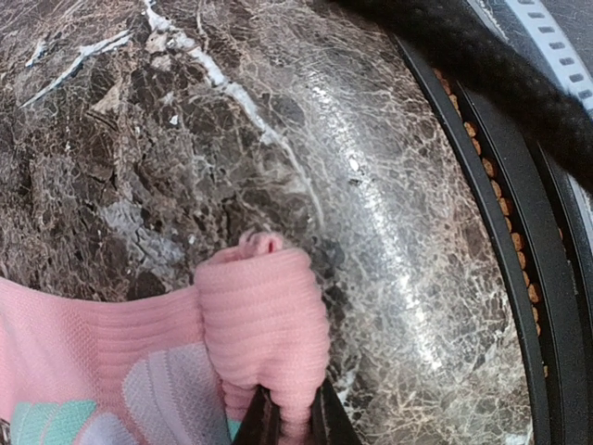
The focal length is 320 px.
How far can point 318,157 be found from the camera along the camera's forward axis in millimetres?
112

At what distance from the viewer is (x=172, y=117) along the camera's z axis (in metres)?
0.115

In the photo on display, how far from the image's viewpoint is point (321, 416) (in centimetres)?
6.8

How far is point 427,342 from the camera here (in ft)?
0.339

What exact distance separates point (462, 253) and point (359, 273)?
4.1 centimetres

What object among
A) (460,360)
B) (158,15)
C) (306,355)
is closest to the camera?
(306,355)

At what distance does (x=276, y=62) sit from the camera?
0.386 ft

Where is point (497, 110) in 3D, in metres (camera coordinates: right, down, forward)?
(0.092, -0.050, 0.114)

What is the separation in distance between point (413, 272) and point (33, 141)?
177mm

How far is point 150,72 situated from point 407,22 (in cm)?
11.8

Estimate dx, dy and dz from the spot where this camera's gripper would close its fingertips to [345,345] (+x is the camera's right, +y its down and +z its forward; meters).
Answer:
(0.017, -0.012, 0.011)

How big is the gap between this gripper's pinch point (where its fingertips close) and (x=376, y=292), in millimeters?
43

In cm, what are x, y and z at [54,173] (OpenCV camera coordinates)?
(-10.4, -2.2, 11.3)

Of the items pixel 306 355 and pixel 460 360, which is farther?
pixel 460 360

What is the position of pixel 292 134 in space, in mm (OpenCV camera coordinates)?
(1, -32, 113)

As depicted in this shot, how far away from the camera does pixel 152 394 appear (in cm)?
8.9

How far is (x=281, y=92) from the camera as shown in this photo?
0.380 feet

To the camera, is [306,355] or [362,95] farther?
[362,95]

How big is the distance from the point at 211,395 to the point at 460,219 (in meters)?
0.108

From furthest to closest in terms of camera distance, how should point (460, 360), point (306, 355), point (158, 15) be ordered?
point (158, 15) → point (460, 360) → point (306, 355)

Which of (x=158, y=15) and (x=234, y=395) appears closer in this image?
(x=234, y=395)

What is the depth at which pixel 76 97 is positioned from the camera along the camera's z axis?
0.387ft

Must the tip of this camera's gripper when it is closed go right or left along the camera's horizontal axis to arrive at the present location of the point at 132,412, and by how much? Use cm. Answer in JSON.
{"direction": "left", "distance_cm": 5.7}

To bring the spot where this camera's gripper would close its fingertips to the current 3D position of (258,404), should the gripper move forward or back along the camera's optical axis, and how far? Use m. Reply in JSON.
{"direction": "back", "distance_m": 0.019}

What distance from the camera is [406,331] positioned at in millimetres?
104

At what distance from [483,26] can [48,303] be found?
0.230 meters

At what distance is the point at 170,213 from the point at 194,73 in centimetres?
5.9
